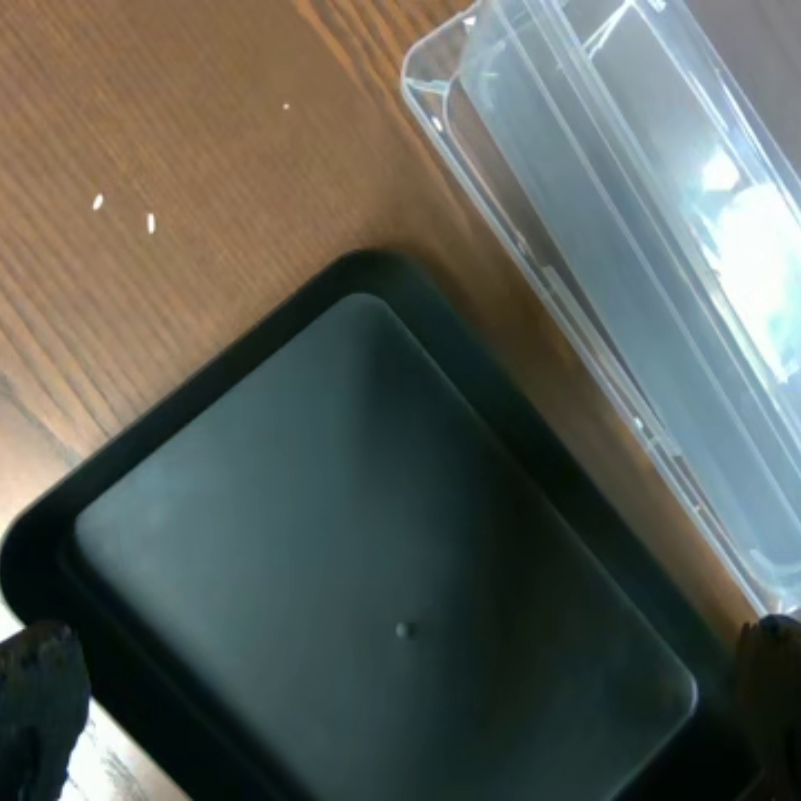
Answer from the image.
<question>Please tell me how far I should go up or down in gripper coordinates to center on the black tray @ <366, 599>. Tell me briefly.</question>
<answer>It's 13.5 cm down.</answer>
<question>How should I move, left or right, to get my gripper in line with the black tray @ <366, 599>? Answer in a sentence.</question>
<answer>Relative to my fingers, the black tray @ <366, 599> is on my left.</answer>
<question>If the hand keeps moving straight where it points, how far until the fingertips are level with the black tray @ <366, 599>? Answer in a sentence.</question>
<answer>In the pointing direction, the distance still to close between the jaws and the black tray @ <366, 599> is 16.4 cm.</answer>
